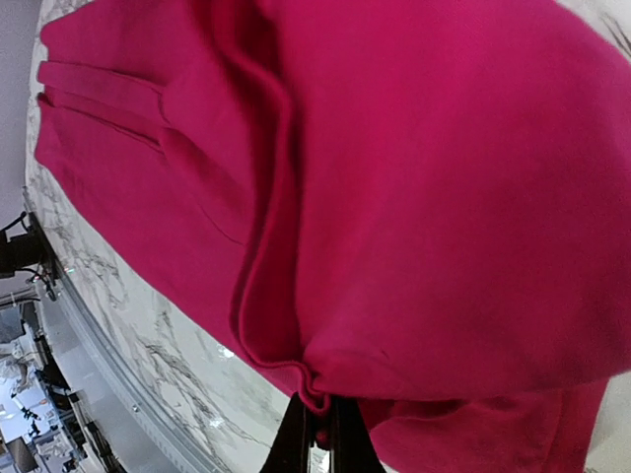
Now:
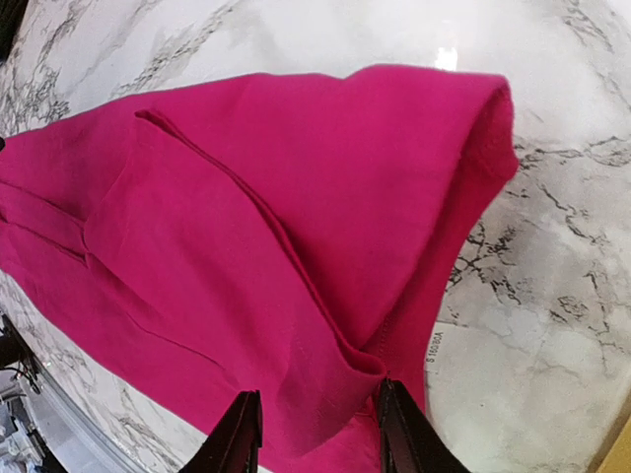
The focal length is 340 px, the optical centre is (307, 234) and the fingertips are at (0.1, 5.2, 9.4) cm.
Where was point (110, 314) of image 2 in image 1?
[174, 213]
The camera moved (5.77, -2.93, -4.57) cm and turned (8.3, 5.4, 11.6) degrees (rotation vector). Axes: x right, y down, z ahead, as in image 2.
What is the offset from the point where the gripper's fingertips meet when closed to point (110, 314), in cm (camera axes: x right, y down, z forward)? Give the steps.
Match in image 1: (174, 213)
Lens distortion: too large to triangulate
Depth by eye ≈ 23.3 cm
Right of the camera ≈ -15.5 cm
Down from the camera ≈ 6.4 cm
From the fingertips = (right, down, depth) - fingertips = (-15.5, 6.4, 23.3) - (0.1, 5.2, 9.4) = (-15.6, 1.2, 13.9) cm
Would the fingertips close on that exact spot? no
